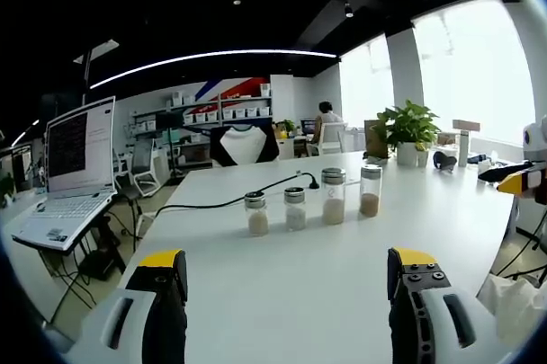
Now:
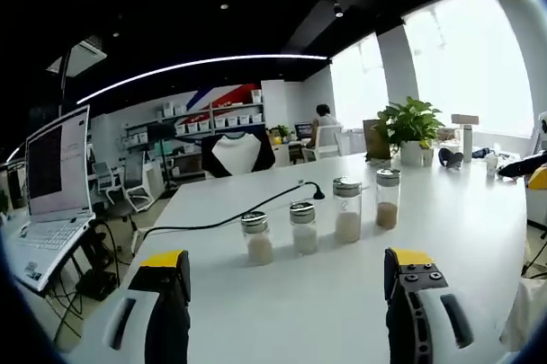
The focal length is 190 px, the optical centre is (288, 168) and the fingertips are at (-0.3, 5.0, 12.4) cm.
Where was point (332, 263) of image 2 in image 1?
[319, 240]
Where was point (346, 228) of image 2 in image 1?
[332, 212]
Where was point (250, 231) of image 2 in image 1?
[251, 206]
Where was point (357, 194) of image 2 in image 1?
[342, 183]
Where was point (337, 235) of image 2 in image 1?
[324, 217]
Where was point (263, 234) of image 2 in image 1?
[261, 209]
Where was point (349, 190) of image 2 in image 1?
[335, 179]
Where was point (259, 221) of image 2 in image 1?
[259, 198]
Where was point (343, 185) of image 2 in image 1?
[329, 174]
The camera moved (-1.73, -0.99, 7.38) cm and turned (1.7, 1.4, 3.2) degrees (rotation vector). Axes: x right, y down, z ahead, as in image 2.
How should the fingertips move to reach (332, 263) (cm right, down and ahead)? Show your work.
Same point in image 1: (319, 240)
Lens distortion: too large to triangulate
Estimated depth ≈ 28.3 cm
Right of the camera ≈ 7.3 cm
Down from the camera ≈ 16.0 cm
From the fingertips = (right, down, depth) − fingertips = (7.3, 16.0, 28.3) − (-0.3, 5.0, 12.4) = (7.6, 11.0, 15.9) cm
Between the fingers? no
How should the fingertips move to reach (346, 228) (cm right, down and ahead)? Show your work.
Same point in image 1: (332, 212)
Lens distortion: too large to triangulate
Estimated depth ≈ 32.9 cm
Right of the camera ≈ 10.9 cm
Down from the camera ≈ 11.2 cm
From the fingertips = (right, down, depth) − fingertips = (10.9, 11.2, 32.9) − (-0.3, 5.0, 12.4) = (11.2, 6.2, 20.5) cm
Between the fingers? no
